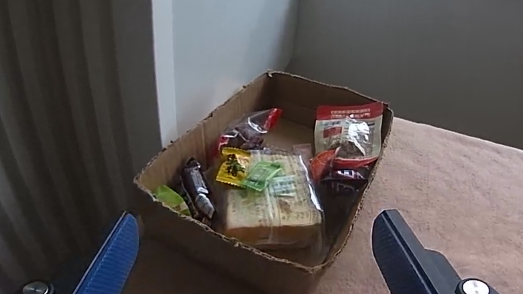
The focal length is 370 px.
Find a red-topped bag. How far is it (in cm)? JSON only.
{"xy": [349, 132], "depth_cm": 37.2}
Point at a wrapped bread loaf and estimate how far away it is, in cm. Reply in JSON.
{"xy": [274, 212], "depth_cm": 29.0}
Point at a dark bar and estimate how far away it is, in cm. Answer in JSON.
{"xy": [198, 191], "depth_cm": 30.3}
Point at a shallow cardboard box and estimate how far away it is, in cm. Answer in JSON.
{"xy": [280, 272], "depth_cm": 23.3}
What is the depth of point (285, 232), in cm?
27.7
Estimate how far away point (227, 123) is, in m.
0.398
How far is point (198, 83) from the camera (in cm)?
41.6
